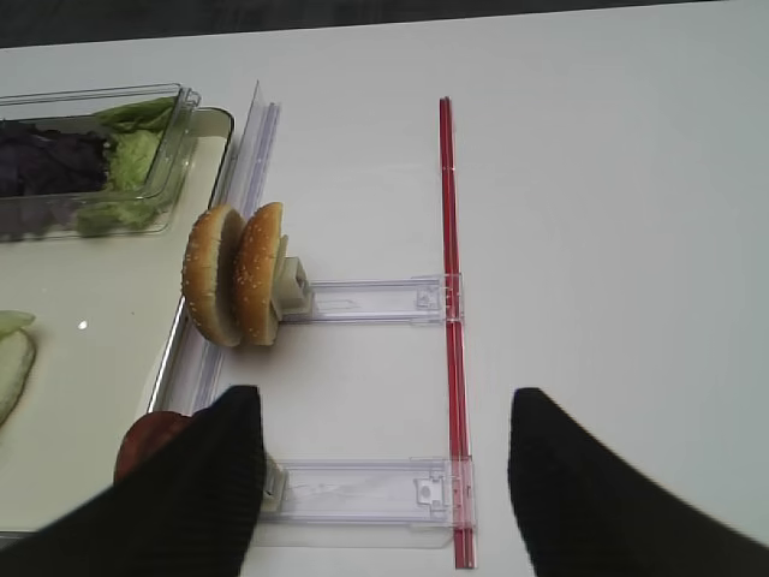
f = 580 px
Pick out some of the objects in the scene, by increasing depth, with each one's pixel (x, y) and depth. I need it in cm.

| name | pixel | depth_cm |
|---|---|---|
| dark red tomato | [154, 430] | 31.0 |
| sesame burger bun | [214, 241] | 34.0 |
| sesame burger bun | [256, 257] | 34.6 |
| red plastic strip | [459, 445] | 34.8 |
| beige tray | [106, 308] | 43.3 |
| purple lettuce | [36, 165] | 48.5 |
| clear plastic container | [148, 149] | 49.6 |
| green lettuce | [138, 128] | 51.4 |

